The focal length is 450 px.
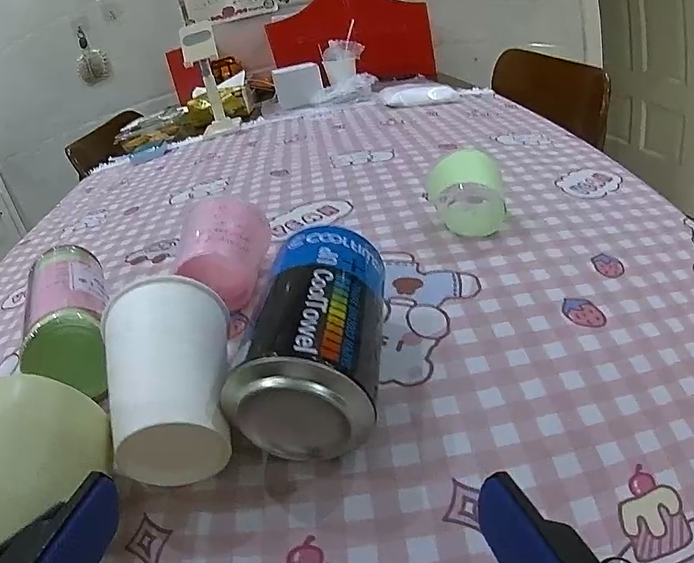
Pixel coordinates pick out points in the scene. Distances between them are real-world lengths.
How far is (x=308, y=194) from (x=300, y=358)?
33.5cm

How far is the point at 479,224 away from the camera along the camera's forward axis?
1.119 feet

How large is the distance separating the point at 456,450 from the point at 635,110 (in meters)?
2.450

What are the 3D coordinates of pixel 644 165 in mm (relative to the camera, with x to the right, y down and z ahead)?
(1582, -673, 1969)

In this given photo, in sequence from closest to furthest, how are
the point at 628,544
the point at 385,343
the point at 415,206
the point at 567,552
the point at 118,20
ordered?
1. the point at 567,552
2. the point at 628,544
3. the point at 385,343
4. the point at 415,206
5. the point at 118,20

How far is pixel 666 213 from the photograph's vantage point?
35.7 cm

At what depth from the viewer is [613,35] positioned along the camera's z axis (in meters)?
1.773

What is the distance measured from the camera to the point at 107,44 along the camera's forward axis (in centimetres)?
113.0

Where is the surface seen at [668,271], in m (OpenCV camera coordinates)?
(0.248, -0.018, 0.284)

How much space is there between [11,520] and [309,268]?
17.1 centimetres

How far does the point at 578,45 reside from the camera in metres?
1.246

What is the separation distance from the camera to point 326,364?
16.5cm

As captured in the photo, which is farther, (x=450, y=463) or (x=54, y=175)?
(x=54, y=175)

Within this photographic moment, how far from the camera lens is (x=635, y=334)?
0.774ft

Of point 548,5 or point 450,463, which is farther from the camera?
point 548,5

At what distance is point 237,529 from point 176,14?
1.402m

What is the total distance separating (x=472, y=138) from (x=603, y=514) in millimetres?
516

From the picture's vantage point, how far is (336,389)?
165mm

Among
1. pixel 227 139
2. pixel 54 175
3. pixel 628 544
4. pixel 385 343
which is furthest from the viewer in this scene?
pixel 54 175

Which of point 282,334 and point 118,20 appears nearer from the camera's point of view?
point 282,334

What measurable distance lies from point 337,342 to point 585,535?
0.133m

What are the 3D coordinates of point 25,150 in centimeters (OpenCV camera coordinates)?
(-110.6, -51.6, 125.8)

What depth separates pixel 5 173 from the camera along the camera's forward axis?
1.285 m
